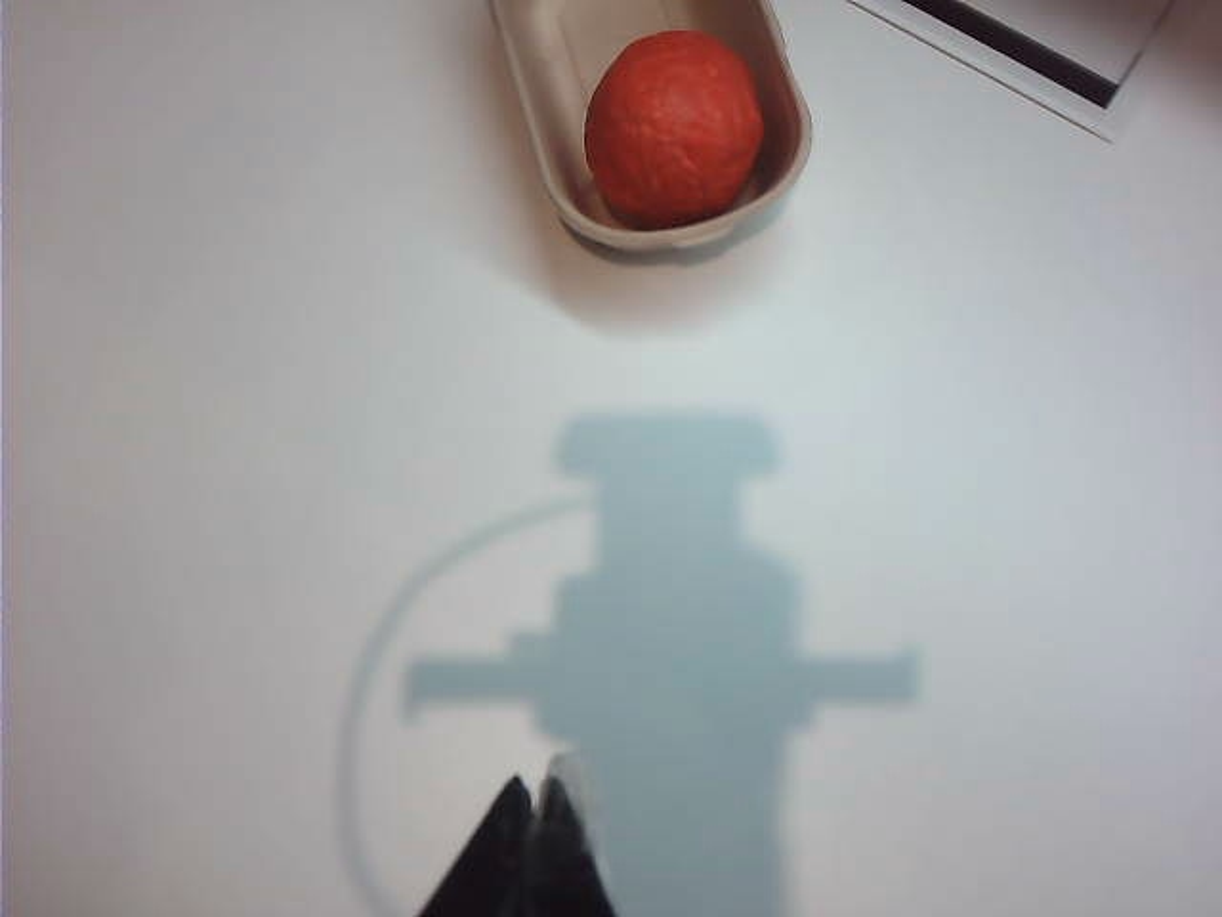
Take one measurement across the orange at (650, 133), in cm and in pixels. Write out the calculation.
True span ≈ 7.1 cm
Edge pixels: (586, 150), (758, 107)
Span in the image = √((758 − 586)² + (150 − 107)²) = 177 px
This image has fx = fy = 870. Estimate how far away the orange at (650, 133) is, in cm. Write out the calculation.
Depth = focal length × true span / span in the image = 870 × 7.1 / 177 = 34.9 cm
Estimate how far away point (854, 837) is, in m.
0.34
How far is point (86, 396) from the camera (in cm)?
38.8
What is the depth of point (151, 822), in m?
0.35
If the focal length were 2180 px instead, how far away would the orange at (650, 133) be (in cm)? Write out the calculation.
Depth = focal length × true span / span in the image = 2180 × 7.1 / 177 = 87.4 cm
